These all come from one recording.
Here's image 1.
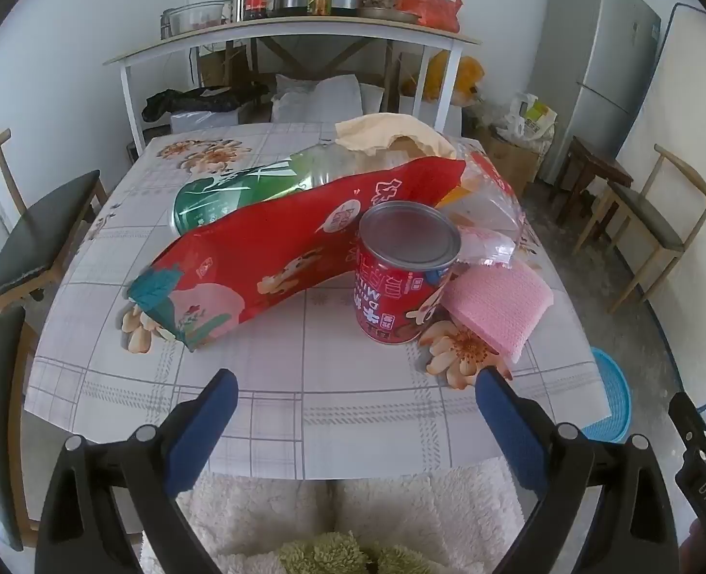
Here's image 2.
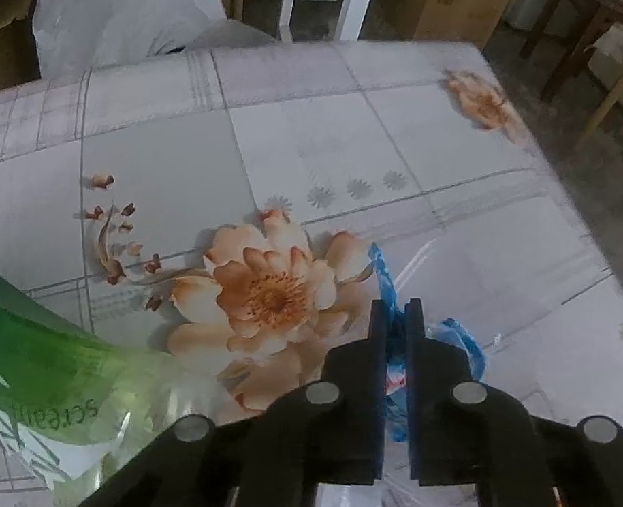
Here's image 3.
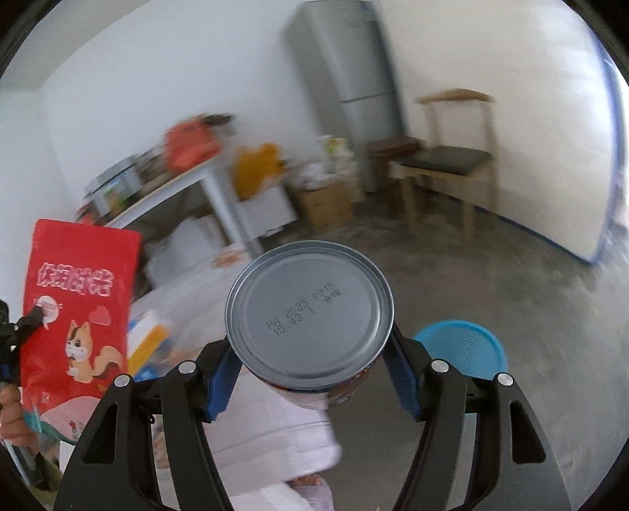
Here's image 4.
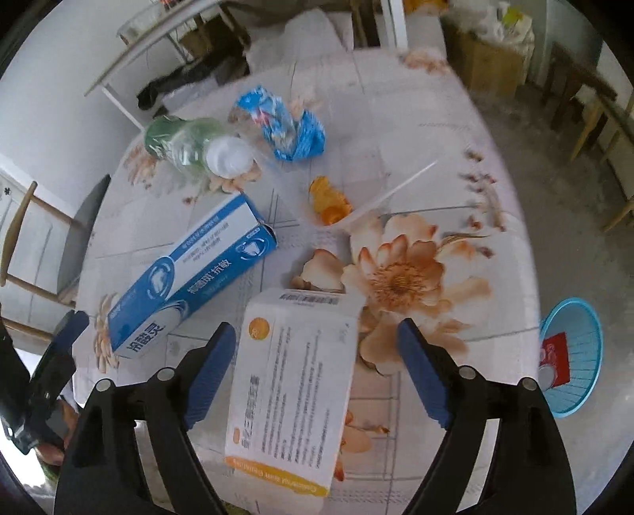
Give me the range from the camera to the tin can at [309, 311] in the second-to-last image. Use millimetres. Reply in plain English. The tin can at [309, 311] in the second-to-last image appears at a camera distance of 86 mm.
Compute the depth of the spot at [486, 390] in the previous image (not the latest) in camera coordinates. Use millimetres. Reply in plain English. The spot at [486, 390] in the previous image (not the latest) appears at a camera distance of 61 mm.
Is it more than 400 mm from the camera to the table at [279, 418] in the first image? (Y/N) N
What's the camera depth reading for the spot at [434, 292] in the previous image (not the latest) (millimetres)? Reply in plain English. From the lens, the spot at [434, 292] in the previous image (not the latest) is about 874 mm away.
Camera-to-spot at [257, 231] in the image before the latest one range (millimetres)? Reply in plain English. The range from the camera to the spot at [257, 231] in the image before the latest one is 1699 mm.
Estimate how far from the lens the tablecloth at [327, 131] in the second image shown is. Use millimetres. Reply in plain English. The depth of the tablecloth at [327, 131] in the second image shown is 262 mm.
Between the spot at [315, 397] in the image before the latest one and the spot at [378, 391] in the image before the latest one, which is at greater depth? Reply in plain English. For the spot at [315, 397] in the image before the latest one versus the spot at [378, 391] in the image before the latest one, the deeper object is the spot at [378, 391] in the image before the latest one.
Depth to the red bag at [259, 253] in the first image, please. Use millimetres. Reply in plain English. Seen from the camera, the red bag at [259, 253] in the first image lies at a depth of 155 mm.
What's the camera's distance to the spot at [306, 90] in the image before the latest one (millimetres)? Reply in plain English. The range from the camera to the spot at [306, 90] in the image before the latest one is 1768 mm.
